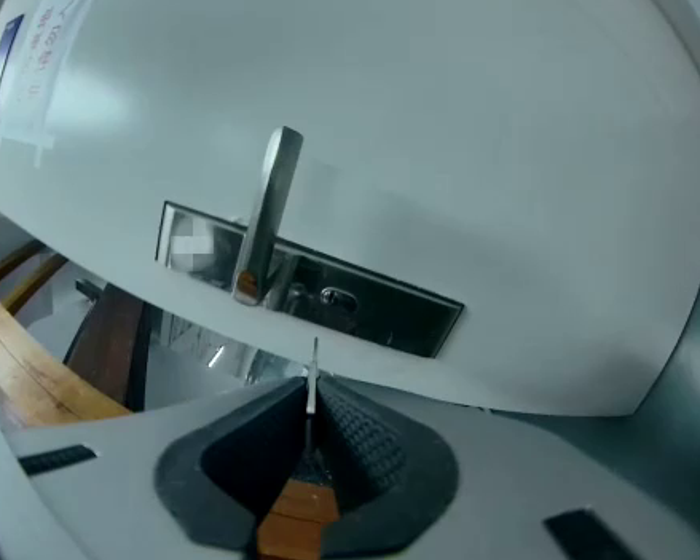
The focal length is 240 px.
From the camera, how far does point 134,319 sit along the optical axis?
74.5 cm

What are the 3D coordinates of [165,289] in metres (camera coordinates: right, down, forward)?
(-0.216, 0.014, 0.233)

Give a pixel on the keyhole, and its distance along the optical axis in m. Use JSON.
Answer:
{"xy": [340, 302], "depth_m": 0.243}

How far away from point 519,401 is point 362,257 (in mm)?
336

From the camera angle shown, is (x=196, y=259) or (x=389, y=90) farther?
(x=196, y=259)

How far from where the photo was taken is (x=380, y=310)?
0.814ft

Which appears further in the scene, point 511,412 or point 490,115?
point 511,412

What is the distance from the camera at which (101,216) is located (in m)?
0.198

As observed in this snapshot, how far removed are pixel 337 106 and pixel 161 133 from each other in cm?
18.4

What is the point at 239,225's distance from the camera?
21.3 centimetres

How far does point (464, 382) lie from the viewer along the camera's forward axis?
29.7 centimetres

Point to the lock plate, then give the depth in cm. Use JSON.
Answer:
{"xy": [311, 281], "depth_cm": 23.4}

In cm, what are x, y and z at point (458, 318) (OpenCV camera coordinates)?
(12.1, 4.3, 26.3)

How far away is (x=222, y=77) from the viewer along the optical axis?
16.7cm

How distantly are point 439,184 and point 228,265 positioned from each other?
22.1cm

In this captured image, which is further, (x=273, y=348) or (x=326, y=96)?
(x=273, y=348)

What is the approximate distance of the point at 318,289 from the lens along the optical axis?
23.7 cm

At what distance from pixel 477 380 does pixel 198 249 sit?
37.2 centimetres

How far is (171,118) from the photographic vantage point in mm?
174
